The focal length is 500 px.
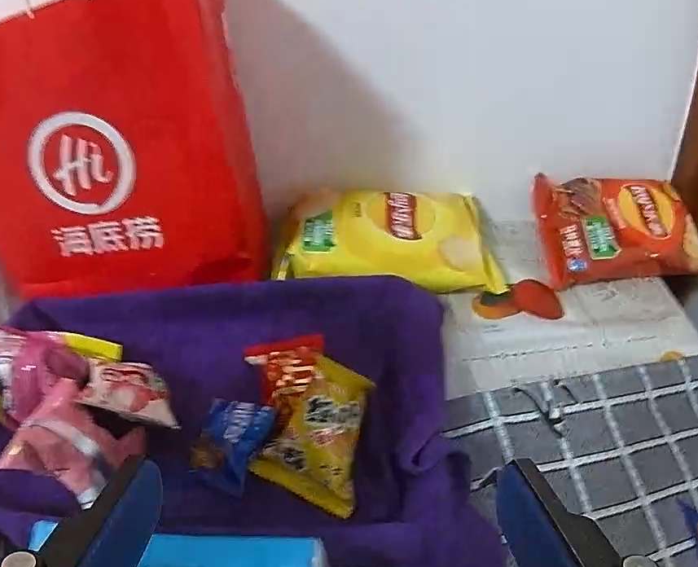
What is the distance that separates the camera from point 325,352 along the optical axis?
35.5cm

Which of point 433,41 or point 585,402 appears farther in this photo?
point 433,41

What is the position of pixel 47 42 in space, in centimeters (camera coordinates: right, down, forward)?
(-18.8, -15.9, 25.2)

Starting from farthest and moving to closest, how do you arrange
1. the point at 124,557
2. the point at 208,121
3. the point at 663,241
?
1. the point at 663,241
2. the point at 208,121
3. the point at 124,557

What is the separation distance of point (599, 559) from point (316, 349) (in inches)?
11.55

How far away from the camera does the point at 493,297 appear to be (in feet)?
1.368

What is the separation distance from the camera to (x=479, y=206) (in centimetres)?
50.0

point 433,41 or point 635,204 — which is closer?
point 433,41

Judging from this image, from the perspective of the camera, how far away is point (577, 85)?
420 mm

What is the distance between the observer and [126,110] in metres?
0.292

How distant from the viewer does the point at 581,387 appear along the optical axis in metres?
0.324

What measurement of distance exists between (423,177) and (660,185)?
25.6 centimetres

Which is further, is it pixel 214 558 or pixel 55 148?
pixel 55 148

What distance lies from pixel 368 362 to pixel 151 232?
18.7 centimetres

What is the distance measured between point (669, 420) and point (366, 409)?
22.3cm

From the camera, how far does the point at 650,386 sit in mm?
321

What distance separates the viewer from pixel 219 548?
0.201m

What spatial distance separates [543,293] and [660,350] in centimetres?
11.6

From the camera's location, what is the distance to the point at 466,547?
0.228 m

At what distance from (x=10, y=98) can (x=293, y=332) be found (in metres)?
0.273

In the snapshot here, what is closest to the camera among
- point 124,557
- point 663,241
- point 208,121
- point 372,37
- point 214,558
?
point 124,557

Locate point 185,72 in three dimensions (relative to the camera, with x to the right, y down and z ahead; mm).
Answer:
(-98, -131, 278)

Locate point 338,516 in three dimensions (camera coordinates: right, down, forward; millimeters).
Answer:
(-5, 132, 266)
